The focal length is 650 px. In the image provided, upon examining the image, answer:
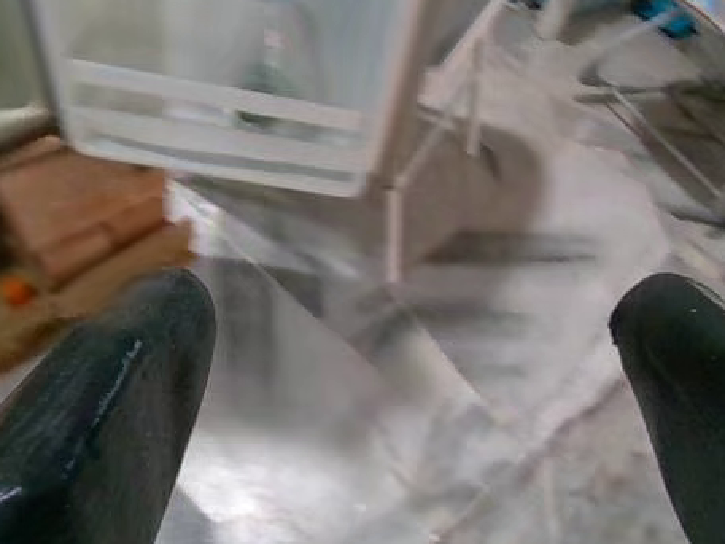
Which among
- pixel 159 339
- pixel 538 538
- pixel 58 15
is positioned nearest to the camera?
pixel 159 339

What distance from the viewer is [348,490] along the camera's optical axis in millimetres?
896

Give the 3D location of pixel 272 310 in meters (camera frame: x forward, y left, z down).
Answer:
(1.045, 0.145, 0.063)

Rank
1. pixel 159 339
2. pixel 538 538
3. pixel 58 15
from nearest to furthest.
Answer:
pixel 159 339, pixel 58 15, pixel 538 538

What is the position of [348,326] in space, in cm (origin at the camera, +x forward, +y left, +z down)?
(105.2, 2.2, 8.9)

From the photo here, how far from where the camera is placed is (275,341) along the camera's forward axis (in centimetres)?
101.1

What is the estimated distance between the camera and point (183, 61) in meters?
0.78

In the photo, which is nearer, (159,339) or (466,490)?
(159,339)

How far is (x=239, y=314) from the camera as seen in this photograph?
1030mm

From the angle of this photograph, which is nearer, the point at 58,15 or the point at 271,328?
the point at 58,15

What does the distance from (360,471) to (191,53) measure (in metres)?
0.60

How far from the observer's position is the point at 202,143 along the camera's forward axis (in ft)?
2.51

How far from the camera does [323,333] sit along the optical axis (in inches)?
40.82

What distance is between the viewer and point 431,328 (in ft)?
3.55

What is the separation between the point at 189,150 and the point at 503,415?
0.61 meters

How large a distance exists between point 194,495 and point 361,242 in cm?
51.7

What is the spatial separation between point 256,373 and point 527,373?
440 mm

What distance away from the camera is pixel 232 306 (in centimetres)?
103.8

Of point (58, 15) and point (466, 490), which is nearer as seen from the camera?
point (58, 15)

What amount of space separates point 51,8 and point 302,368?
58.1 centimetres

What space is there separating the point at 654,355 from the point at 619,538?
973mm

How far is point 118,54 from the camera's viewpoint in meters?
0.77

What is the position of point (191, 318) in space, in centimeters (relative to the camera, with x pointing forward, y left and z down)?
(9.0, 2.4, 0.7)
